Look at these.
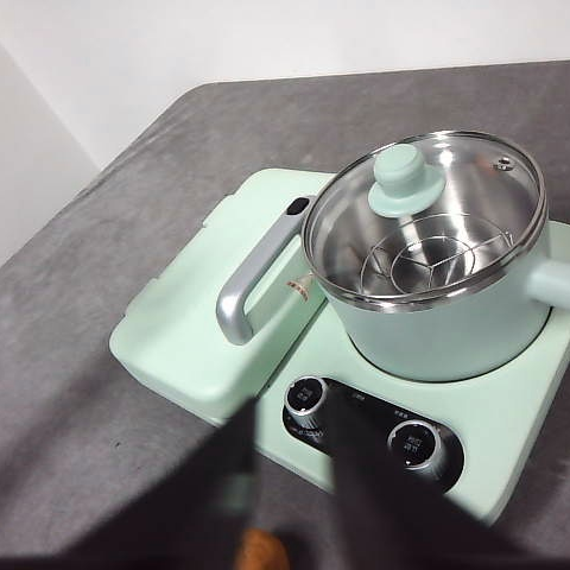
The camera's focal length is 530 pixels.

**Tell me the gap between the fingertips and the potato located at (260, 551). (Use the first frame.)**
Roughly 10.7 inches.

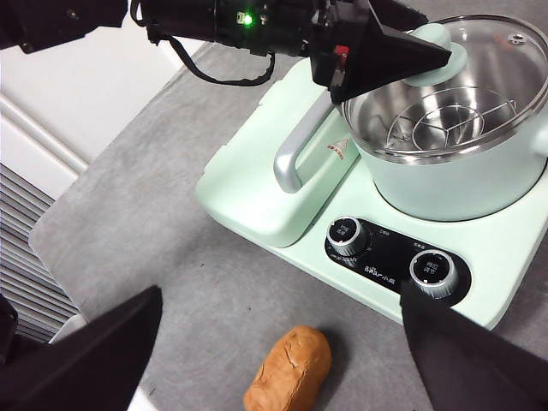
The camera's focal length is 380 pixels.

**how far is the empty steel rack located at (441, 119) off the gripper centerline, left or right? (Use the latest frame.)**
It's 5.4 inches right.

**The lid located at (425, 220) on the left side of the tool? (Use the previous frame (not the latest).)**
no

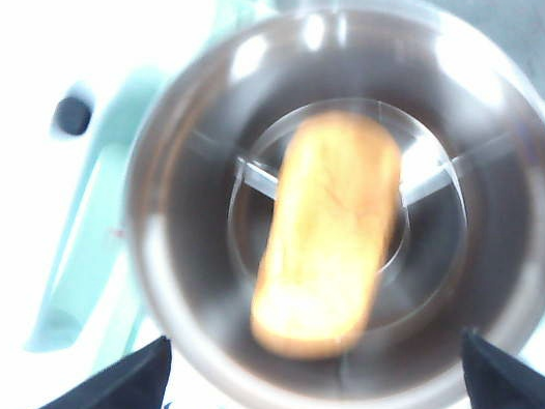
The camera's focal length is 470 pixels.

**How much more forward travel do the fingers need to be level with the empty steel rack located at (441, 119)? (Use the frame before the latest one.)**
Approximately 9.2 inches.

